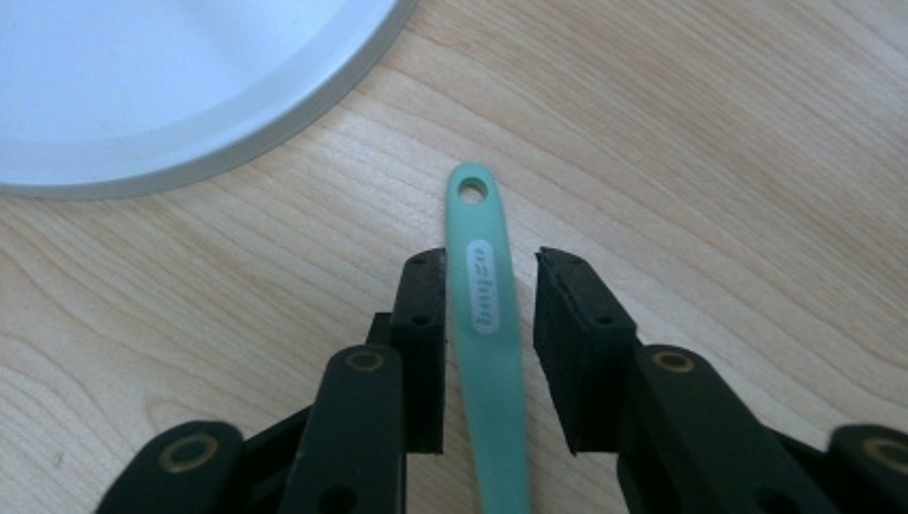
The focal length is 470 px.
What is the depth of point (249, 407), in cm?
12.5
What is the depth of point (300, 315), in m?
0.128
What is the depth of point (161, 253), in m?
0.130
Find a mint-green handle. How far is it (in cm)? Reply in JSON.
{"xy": [480, 273], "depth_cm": 12.6}
